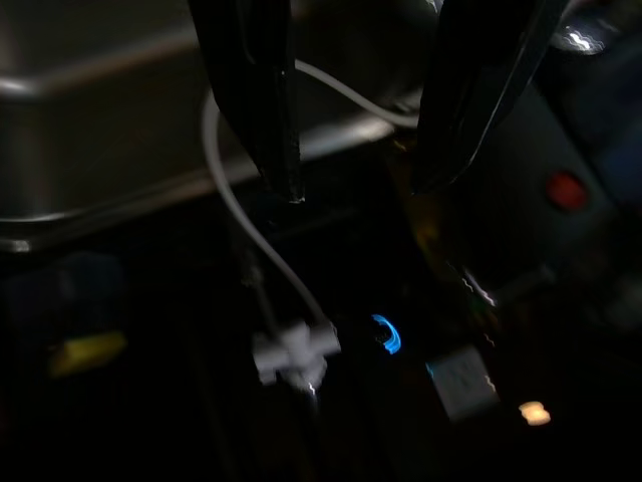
Prompt: Is the point at <14, 238> at a shallower depth than the point at <281, 70>? Return a boolean.
Response: False

Prompt: Which is the far one, the point at <383, 136> or the point at <591, 231>?
Response: The point at <383, 136>.

Prompt: Judge whether the point at <165, 32> lies more than 110 centimetres away from the camera. Return a boolean.
Response: False

Prompt: how far away is the point at <25, 107> from the camera in this shot
I need it in centimeters.
Response: 48.1 centimetres.

Prompt: Using depth, how far is the point at <165, 32> from the point at <281, 70> (centimeters)?
Response: 52.6 centimetres.

Prompt: depth of the point at <34, 85>
I need it in centimeters.
Response: 48.2 centimetres.

